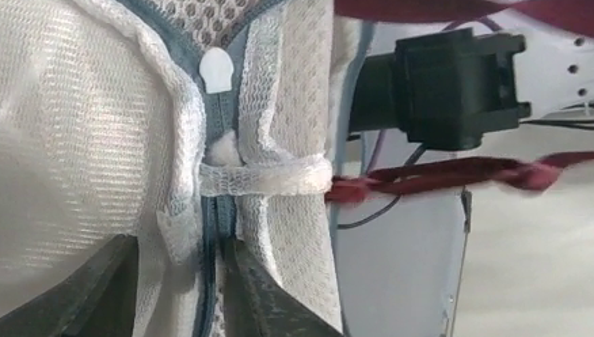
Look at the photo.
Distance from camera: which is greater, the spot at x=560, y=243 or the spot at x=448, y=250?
The spot at x=560, y=243
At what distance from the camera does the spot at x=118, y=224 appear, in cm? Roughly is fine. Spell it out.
Fourteen centimetres
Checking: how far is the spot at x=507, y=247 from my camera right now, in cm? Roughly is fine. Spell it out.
One hundred fifty-two centimetres
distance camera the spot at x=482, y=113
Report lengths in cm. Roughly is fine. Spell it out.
Forty-four centimetres
